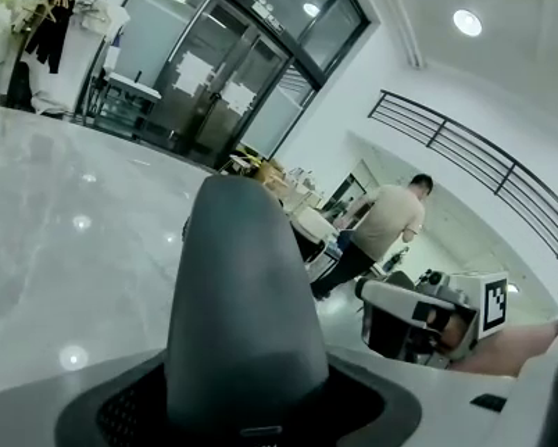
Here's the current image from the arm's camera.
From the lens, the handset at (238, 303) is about 3.5 in away.
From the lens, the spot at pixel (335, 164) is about 185.3 in away.
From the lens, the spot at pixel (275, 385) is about 3.0 in away.
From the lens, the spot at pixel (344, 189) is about 199.2 in away.
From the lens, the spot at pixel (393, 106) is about 163.2 in away.
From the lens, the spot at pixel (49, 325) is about 4.0 in away.
